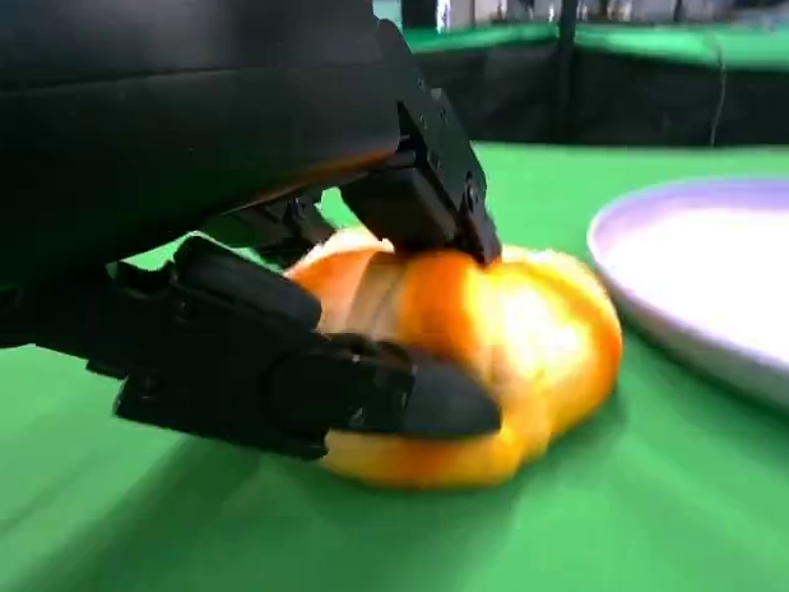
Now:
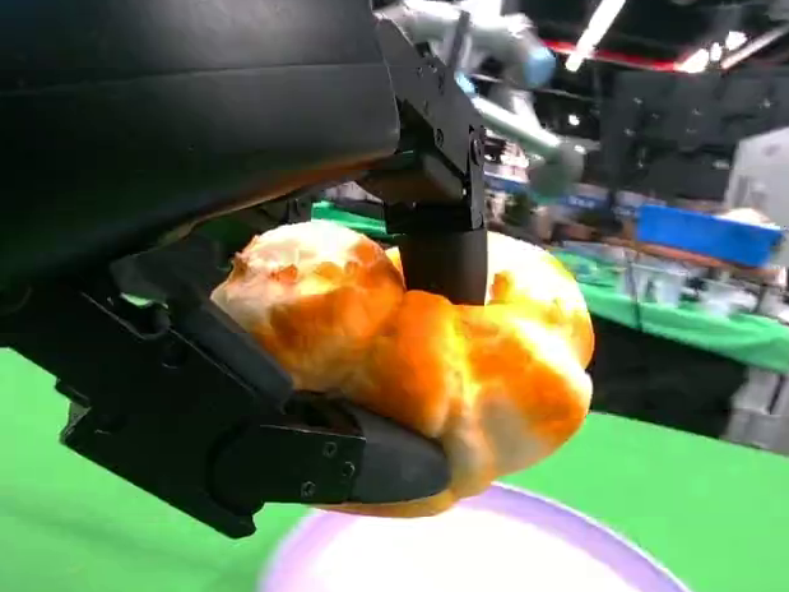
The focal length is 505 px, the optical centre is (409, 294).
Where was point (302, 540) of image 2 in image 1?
[600, 229]
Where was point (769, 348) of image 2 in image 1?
out of view
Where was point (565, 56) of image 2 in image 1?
out of view
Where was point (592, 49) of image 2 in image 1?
out of view
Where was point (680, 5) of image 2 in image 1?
out of view
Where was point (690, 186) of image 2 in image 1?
out of view
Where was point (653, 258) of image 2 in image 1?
out of view
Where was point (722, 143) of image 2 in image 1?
out of view
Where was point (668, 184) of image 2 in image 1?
out of view
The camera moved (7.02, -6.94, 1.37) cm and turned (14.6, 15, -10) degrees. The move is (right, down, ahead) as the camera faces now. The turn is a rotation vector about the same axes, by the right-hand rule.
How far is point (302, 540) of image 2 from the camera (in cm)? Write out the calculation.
Same point in image 1: (600, 229)
Lens distortion: small
With the camera's turn undone = (600, 229) rotated by (-14.6, -15, 10) degrees = (457, 380)
Shift in y = 380 - 540 = -160 px
Pixels from centre = 380 - 294 = 86 px
Depth = (focal length × move down - pixels from centre × move ahead) / shift = (505 × (-6.94) - 86 × 1.37) / (-160) = (-3504.7 - 117.82) / (-160) = -3622.52 / (-160) = 22.6 cm
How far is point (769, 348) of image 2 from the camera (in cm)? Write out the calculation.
Same point in image 1: out of view, so can't triangulate
Depth by eye ≈ 82.1 cm
